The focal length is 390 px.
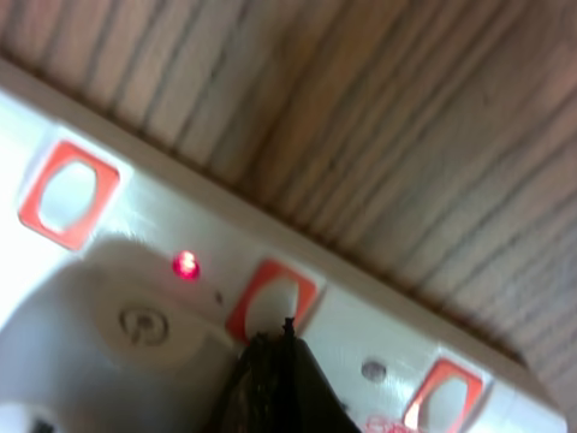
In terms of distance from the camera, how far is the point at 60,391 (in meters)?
0.063

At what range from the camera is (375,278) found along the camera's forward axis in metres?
0.117

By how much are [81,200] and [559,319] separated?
0.455ft

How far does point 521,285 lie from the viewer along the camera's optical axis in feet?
0.380

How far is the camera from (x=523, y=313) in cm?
12.0

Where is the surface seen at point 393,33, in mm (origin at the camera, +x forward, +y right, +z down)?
(92, 25, -43)

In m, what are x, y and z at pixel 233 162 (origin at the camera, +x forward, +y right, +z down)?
(0.107, -0.015, -0.015)

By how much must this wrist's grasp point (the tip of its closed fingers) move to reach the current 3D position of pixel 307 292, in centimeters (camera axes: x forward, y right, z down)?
(0.3, 0.6, -1.5)

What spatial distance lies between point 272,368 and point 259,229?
0.117 feet

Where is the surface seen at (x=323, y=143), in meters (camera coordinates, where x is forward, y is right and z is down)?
(0.103, 0.009, -0.019)

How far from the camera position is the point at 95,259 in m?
0.091

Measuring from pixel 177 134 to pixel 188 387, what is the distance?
0.211 feet

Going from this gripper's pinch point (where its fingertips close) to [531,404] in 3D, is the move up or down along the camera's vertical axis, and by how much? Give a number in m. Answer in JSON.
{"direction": "down", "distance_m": 0.018}

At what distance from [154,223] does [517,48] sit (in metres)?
0.095

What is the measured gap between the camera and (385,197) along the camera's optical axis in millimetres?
108

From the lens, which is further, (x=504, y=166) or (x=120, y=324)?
(x=504, y=166)

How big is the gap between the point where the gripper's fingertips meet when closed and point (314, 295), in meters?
0.017

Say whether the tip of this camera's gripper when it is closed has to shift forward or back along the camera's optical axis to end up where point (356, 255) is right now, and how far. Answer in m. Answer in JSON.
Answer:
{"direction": "forward", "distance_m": 0.021}

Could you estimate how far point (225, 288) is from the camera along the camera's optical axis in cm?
9.6

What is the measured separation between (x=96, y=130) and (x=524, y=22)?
0.103 m

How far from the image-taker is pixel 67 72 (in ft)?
0.329

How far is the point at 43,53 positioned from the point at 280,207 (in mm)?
73

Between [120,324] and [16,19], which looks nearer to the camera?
[120,324]

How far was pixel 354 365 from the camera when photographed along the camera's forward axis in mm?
101
